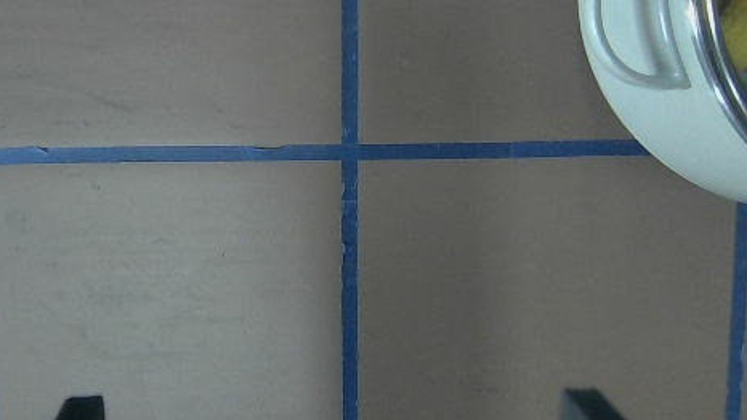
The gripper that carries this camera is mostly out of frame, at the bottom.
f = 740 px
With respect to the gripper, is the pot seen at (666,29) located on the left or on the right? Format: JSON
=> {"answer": "right"}
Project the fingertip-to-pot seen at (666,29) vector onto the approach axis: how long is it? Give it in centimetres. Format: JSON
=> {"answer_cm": 16.9}
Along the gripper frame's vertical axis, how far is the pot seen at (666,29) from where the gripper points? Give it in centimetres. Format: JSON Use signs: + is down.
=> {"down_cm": -8.9}
